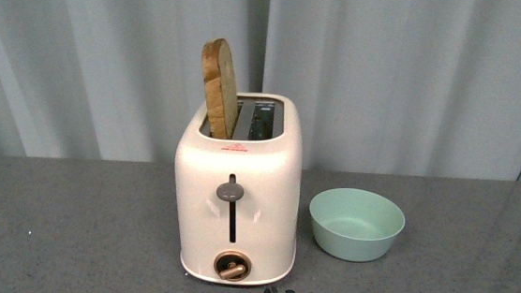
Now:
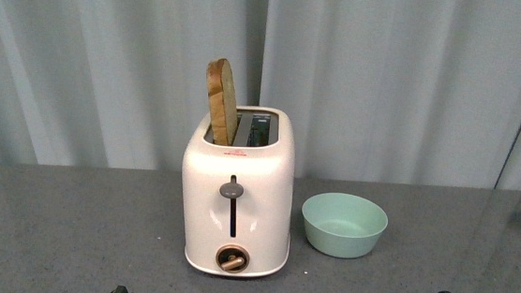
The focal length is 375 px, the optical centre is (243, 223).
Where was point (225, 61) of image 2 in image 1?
[223, 41]
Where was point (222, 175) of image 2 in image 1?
[220, 174]
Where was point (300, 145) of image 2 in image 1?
[306, 135]
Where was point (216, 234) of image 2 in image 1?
[214, 239]
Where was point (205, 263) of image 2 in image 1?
[202, 270]
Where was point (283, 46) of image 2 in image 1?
[288, 25]
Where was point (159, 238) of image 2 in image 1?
[153, 239]
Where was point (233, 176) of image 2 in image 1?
[232, 175]
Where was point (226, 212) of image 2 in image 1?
[224, 216]
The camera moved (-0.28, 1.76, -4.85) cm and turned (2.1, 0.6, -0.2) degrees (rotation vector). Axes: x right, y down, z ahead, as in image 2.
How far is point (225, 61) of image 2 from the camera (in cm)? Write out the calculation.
Match in image 1: (223, 41)
Lens distortion: small
Without the rotation = (223, 41) rotated by (-2.1, -0.6, 0.2) degrees = (220, 58)
Disparity in x = 220 - 225 = -5 px, too small to triangulate
Depth: about 44.6 cm
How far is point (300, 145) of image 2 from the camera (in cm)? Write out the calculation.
Match in image 1: (306, 135)
Lens distortion: small
Without the rotation = (306, 135) rotated by (-2.1, -0.6, 0.2) degrees = (302, 150)
Disparity in y = 150 - 145 = 5 px, too small to triangulate
Depth: about 72.3 cm
